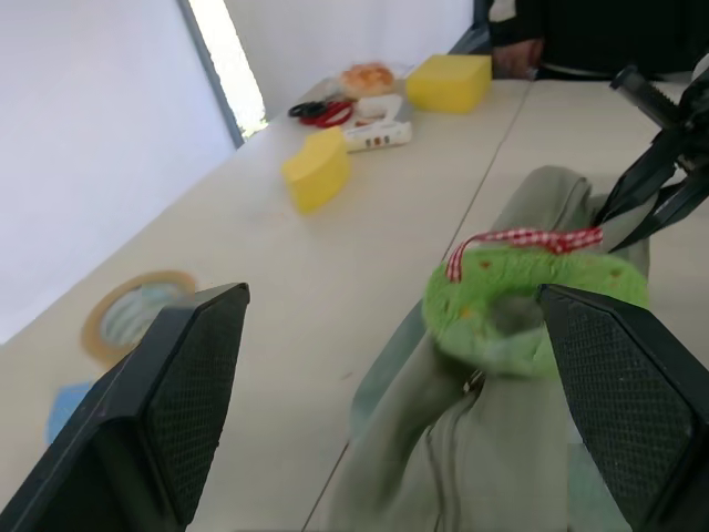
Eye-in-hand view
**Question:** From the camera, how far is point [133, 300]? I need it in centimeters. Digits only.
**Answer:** 41.0

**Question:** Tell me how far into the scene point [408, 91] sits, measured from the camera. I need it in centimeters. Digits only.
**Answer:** 66.7

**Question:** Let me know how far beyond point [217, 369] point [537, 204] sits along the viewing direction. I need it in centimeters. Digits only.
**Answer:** 15.3

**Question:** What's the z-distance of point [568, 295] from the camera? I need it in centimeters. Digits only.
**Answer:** 9.2

